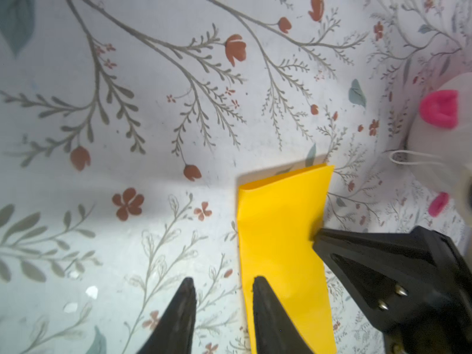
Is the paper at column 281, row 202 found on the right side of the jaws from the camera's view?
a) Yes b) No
a)
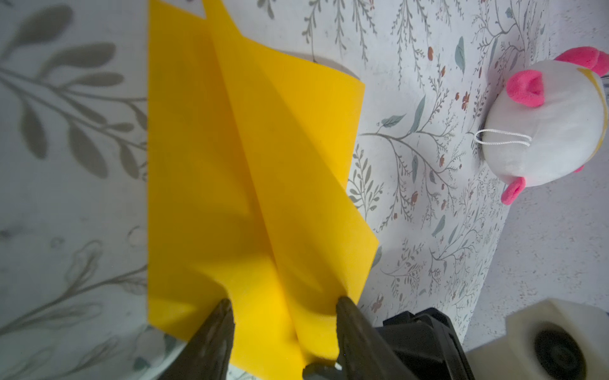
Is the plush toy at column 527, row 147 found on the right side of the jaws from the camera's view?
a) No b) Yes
b)
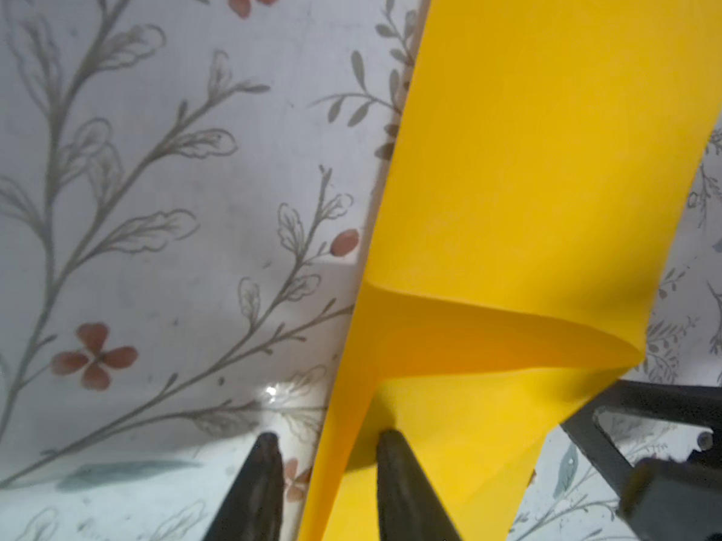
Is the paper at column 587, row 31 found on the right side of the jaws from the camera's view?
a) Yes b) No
a)
